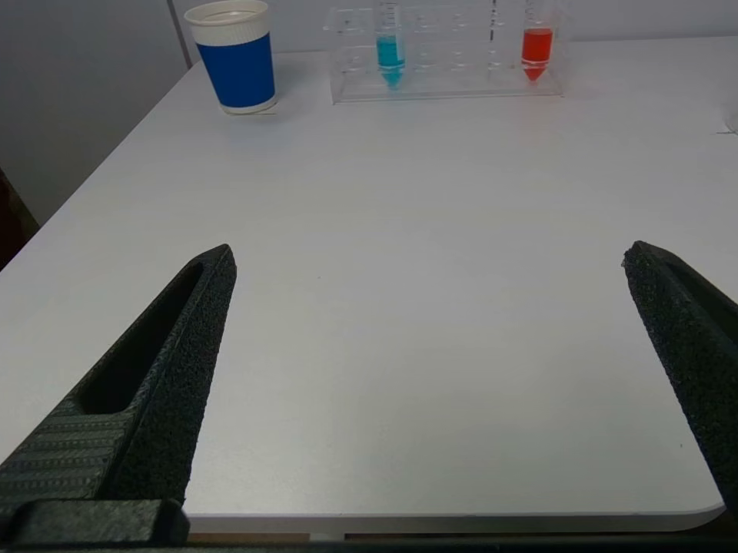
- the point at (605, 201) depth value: 14 inches
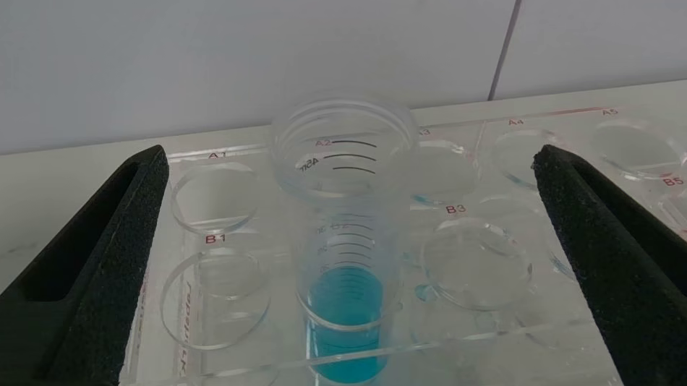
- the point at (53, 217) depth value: 9 inches
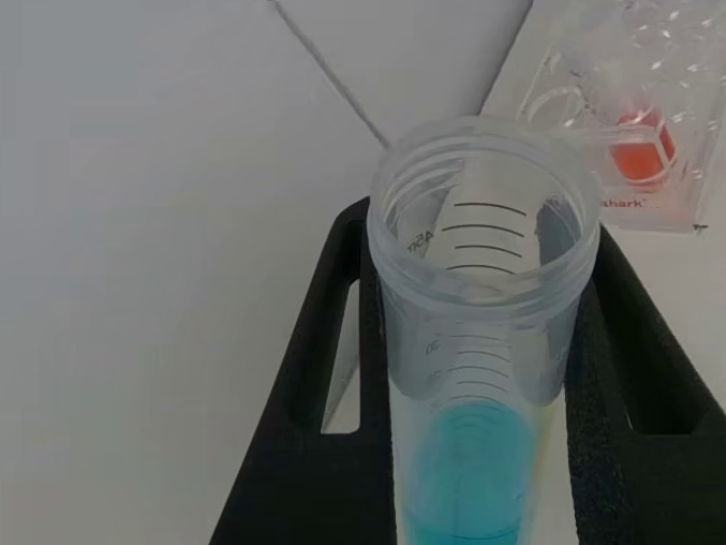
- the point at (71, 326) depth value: 12 inches
